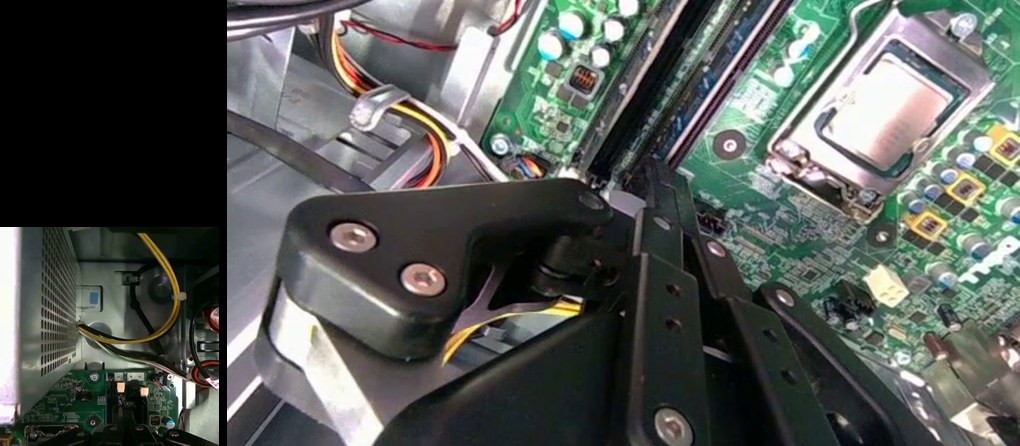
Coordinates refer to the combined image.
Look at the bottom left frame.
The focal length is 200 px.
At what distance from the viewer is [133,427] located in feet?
0.373

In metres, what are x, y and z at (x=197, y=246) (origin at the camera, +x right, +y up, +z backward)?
(0.071, 0.073, -0.160)

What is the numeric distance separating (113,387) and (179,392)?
0.069 m

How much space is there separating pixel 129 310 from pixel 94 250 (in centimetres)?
6.6

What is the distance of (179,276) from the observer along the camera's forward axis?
202mm

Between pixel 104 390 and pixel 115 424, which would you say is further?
pixel 104 390

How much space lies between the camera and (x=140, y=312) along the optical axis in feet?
0.660

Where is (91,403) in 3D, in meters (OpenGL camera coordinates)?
(-0.017, -0.063, -0.190)

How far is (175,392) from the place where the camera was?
194 mm

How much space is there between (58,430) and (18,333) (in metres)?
0.164

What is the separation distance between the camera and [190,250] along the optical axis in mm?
169

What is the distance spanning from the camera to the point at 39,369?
0.066 m

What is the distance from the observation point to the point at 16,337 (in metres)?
0.049

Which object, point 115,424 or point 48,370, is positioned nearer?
point 48,370

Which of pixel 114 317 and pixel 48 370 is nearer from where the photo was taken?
pixel 48 370

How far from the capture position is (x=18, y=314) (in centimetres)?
5.0
